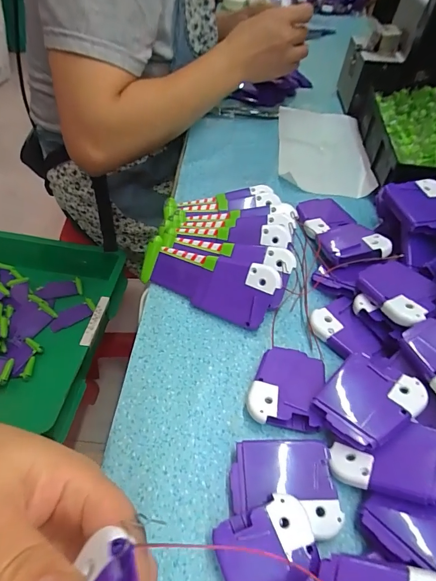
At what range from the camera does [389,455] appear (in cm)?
21.4

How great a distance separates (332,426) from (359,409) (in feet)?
0.067

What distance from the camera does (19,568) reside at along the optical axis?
105 mm

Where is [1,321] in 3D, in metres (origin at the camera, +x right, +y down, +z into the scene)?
(-0.380, 0.054, 0.593)

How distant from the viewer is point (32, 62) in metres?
0.524

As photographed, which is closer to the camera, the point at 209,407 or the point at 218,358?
the point at 209,407

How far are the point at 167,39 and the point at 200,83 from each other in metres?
0.074

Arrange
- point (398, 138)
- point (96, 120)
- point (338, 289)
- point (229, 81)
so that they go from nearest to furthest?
1. point (338, 289)
2. point (96, 120)
3. point (398, 138)
4. point (229, 81)

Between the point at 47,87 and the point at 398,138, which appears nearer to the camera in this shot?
the point at 398,138

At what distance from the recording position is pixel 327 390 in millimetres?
235

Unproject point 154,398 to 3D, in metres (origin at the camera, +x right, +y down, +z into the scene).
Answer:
(-0.046, 0.079, 0.248)

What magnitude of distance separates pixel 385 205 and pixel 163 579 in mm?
348

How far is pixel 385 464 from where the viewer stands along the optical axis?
0.210 metres

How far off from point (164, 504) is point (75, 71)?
1.440 ft

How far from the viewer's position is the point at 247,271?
0.288 meters

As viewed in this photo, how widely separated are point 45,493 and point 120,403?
110mm

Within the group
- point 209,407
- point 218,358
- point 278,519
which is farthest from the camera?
point 218,358

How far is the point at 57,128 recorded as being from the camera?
0.569 m

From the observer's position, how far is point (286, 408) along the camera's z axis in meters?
0.236

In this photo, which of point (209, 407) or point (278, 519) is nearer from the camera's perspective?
point (278, 519)

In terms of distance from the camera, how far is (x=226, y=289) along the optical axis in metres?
0.294

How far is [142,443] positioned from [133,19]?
439 mm

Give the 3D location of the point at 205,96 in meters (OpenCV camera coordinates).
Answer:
(-0.018, -0.266, 0.497)
